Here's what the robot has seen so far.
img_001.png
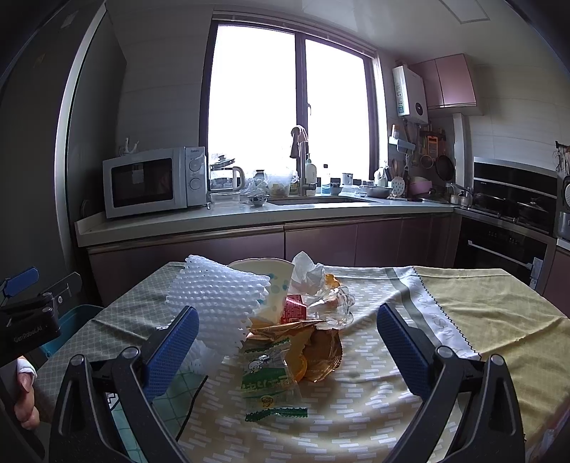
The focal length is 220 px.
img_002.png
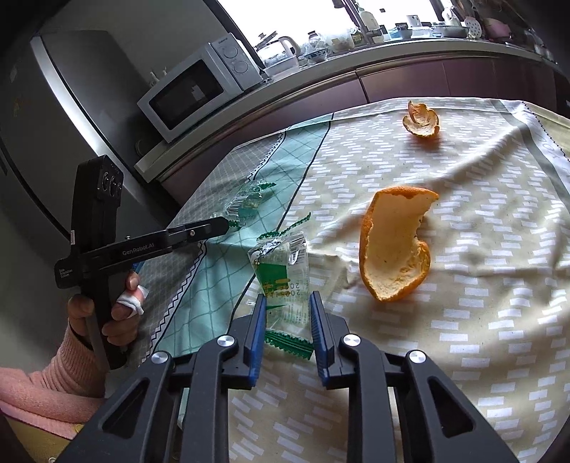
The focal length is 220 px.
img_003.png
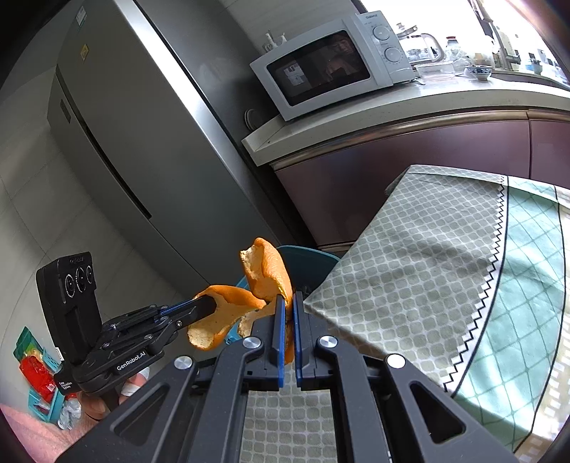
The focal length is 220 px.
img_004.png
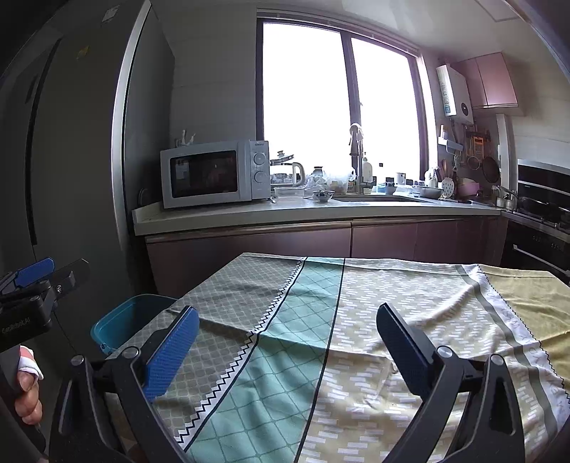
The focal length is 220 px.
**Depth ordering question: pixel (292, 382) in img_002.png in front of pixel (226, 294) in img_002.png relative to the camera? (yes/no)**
yes

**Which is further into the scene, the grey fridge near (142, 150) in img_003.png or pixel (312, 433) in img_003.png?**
the grey fridge near (142, 150) in img_003.png

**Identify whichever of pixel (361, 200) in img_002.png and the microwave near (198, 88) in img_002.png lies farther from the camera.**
the microwave near (198, 88) in img_002.png

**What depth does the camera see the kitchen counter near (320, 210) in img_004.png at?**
721 mm

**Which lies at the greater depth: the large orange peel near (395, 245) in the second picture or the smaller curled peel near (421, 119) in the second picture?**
the smaller curled peel

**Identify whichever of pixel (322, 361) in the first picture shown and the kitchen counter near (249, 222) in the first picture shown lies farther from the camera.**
the kitchen counter near (249, 222) in the first picture shown

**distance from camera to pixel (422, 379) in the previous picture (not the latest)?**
52 mm

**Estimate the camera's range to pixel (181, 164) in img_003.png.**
517 mm

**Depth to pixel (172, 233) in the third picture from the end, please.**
166 mm

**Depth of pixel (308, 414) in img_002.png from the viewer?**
90 mm

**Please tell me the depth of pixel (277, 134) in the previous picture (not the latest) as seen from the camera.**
572 mm

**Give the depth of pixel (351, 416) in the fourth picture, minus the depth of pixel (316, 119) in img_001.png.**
-1291 mm

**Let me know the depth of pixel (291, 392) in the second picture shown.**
101 mm

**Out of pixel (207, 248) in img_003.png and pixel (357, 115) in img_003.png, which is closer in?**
pixel (357, 115) in img_003.png

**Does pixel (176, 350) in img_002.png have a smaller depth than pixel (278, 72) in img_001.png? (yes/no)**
yes

